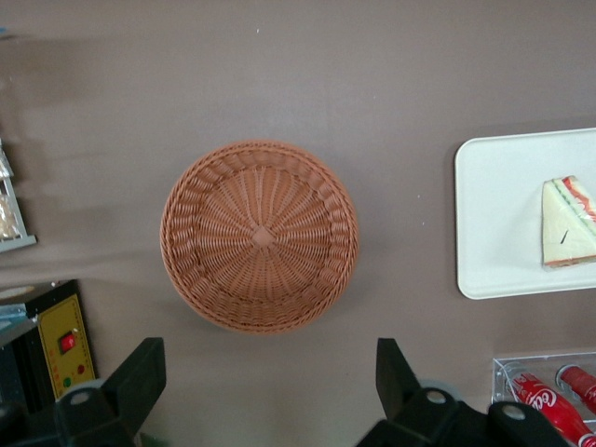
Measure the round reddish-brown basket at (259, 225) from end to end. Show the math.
Real span ~ 29.0 cm
Endpoints: (160, 237), (358, 237)
Apparent span = 358 - 160 = 198 px
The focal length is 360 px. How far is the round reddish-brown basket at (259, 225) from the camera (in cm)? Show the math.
Distance from the camera = focal length * real span / apparent span = 360 * 29.0 / 198 = 52.7 cm
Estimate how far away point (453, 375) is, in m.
0.636
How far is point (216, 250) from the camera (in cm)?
57.9
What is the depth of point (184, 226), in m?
0.555
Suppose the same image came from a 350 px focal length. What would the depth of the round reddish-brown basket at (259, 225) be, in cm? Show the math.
Distance from the camera = focal length * real span / apparent span = 350 * 29.0 / 198 = 51.3 cm
